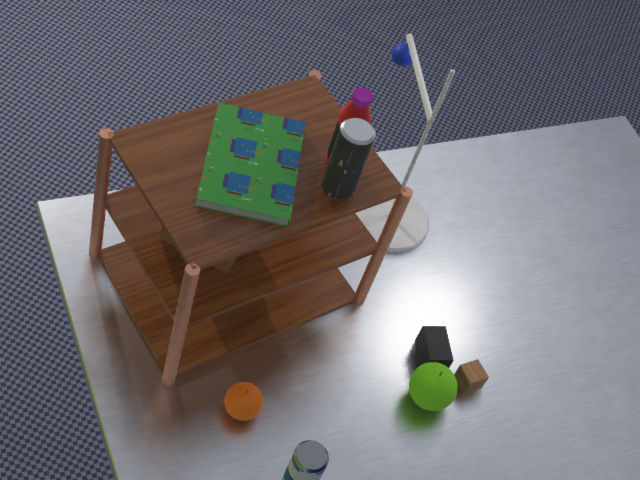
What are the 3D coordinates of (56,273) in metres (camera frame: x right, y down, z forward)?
(-0.451, 0.057, 1.818)

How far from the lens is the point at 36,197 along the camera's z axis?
105.65 inches

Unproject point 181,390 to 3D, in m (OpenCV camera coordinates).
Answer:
(-0.225, 0.244, 1.725)

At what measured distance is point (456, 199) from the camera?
212.3 centimetres

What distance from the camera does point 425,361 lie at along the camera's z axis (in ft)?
6.00

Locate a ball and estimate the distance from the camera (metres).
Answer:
[401, 55], 1.917 metres

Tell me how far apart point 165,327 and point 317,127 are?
0.42 meters

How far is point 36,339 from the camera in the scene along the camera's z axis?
243.8 cm

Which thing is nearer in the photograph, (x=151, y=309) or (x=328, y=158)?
(x=328, y=158)

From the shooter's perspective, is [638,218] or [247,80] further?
[247,80]

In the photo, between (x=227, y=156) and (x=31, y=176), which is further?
(x=31, y=176)

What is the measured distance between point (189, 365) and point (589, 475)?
0.70m

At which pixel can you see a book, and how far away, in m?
(251,165), 1.616 m

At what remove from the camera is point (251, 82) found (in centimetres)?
311.0

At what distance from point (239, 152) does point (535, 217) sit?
764 millimetres

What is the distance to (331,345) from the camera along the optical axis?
1.84 meters

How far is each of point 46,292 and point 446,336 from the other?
3.611 feet

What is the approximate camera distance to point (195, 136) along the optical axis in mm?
1649

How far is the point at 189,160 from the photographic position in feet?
5.30
